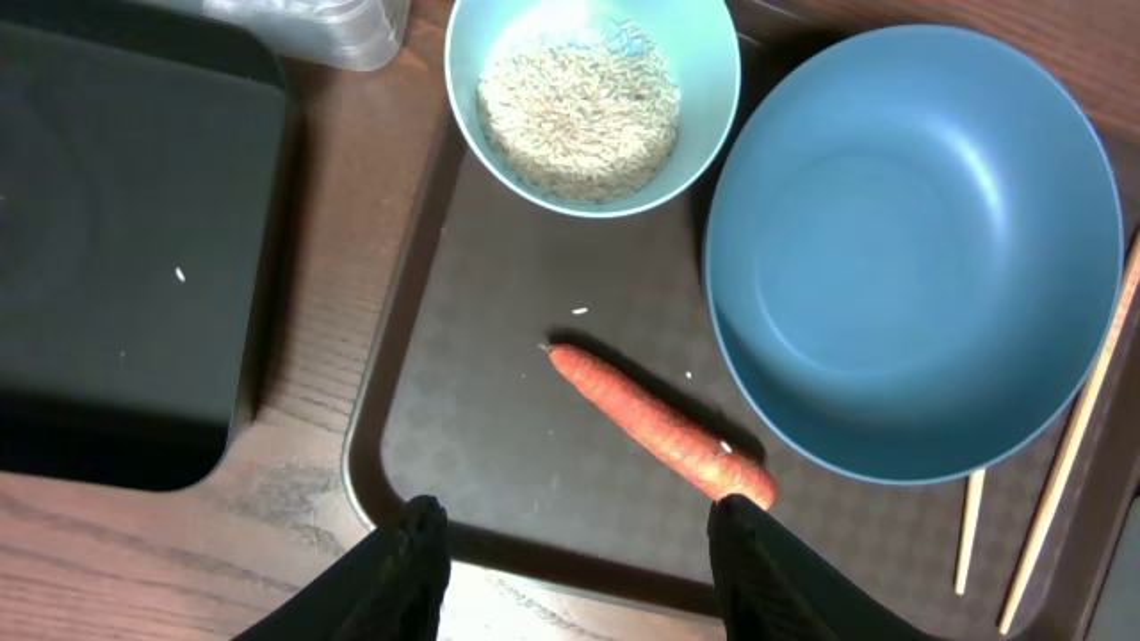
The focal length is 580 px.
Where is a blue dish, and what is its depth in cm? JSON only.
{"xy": [909, 250], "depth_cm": 29.9}
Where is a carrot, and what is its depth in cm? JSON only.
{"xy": [659, 424], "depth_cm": 26.9}
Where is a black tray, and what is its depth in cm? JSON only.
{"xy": [107, 267], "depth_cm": 25.7}
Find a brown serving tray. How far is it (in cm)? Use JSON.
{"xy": [467, 467], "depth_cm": 28.1}
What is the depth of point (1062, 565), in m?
0.324
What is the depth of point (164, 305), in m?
0.260
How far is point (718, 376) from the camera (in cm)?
29.3
